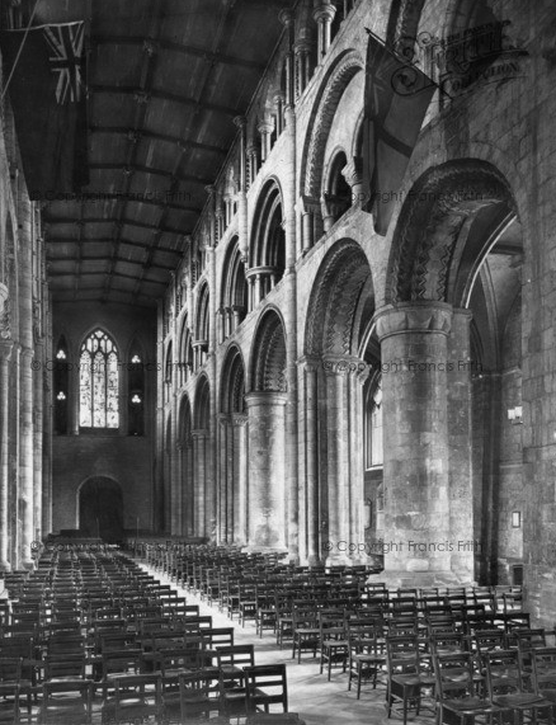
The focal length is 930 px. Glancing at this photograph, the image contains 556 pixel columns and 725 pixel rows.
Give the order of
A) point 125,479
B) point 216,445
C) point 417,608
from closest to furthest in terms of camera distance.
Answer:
1. point 417,608
2. point 216,445
3. point 125,479

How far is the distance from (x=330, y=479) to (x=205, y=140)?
672 inches

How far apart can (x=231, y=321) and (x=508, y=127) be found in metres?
24.1

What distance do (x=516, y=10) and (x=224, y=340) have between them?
82.3 feet

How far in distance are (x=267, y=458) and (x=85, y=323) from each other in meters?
29.5

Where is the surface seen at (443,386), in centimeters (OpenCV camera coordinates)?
(348, 51, 1961)

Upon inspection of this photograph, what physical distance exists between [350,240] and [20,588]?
11.3 meters

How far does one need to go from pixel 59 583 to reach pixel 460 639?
10534 mm

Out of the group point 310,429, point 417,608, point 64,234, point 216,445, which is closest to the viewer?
point 417,608

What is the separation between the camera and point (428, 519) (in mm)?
19022

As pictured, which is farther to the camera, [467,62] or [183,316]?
[183,316]

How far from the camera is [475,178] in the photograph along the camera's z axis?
56.4 ft

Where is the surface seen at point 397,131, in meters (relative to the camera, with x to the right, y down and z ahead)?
(2.10, -4.05, 16.38)

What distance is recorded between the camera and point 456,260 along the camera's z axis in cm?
1950

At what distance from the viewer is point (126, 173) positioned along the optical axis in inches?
1538

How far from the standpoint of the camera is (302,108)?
27.7 metres

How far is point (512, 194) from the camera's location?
50.5 ft

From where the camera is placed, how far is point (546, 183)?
13.8m

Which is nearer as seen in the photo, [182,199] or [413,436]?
[413,436]

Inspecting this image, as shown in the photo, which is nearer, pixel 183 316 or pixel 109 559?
pixel 109 559

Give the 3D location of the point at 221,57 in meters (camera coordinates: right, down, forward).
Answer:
(-1.87, -10.10, 30.95)

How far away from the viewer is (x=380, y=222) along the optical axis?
17.7m

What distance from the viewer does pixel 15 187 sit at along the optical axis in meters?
28.4
